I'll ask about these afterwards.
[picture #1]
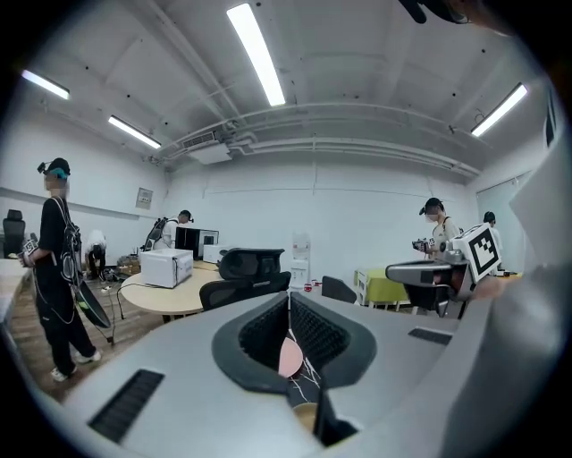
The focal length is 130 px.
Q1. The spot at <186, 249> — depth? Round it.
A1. 1.8 m.

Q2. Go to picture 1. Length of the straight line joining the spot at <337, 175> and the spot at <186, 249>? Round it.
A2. My estimate is 2.9 m.

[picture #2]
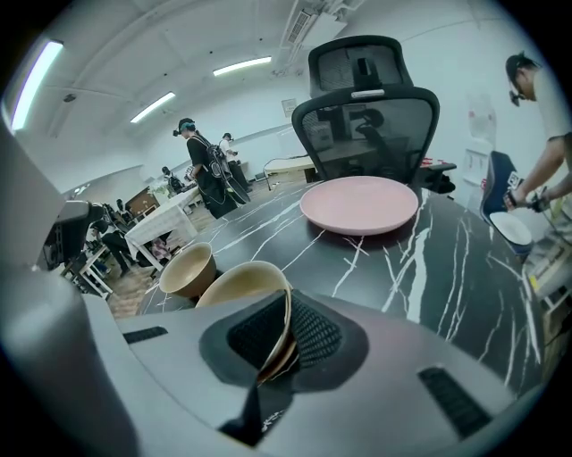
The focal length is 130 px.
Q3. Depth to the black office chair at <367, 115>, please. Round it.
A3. About 0.3 m.

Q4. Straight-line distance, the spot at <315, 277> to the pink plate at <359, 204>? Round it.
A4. approx 0.2 m

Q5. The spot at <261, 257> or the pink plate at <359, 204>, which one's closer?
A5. The spot at <261, 257> is closest.

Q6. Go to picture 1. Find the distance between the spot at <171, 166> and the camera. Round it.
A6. Maybe 3.2 m.

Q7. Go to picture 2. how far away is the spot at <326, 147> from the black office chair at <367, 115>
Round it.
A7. Roughly 0.2 m in a straight line.

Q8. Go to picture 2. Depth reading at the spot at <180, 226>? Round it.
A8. Somewhere near 1.0 m.

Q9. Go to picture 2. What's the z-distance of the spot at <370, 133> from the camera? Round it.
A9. It's 0.3 m away.

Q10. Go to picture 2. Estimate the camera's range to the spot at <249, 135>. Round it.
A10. Estimated at 3.5 m.

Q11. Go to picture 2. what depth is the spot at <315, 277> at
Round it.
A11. It's about 0.2 m away.

